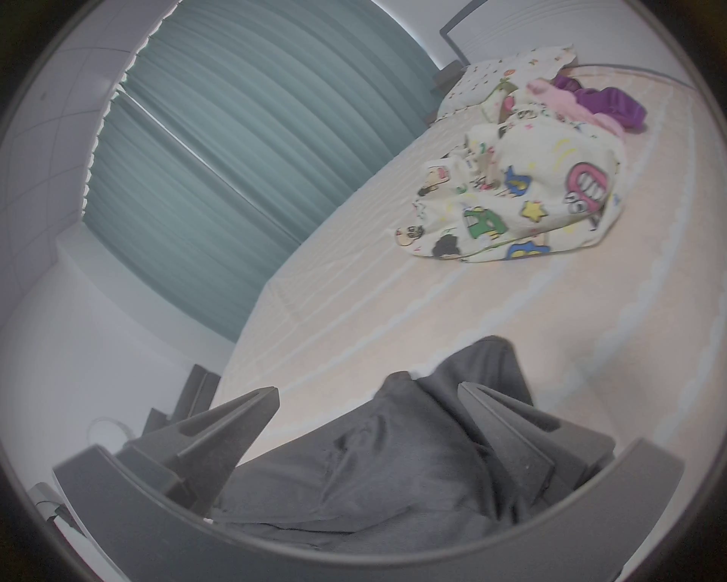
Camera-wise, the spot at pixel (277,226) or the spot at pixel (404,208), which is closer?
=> spot at pixel (404,208)
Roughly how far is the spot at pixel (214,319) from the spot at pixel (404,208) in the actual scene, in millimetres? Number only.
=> 2459
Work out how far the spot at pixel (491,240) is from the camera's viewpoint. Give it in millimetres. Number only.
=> 184
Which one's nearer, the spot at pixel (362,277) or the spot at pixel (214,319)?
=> spot at pixel (362,277)
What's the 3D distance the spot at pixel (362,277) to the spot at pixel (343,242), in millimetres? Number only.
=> 249
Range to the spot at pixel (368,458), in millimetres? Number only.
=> 143
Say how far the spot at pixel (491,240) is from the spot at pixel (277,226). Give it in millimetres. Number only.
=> 1591
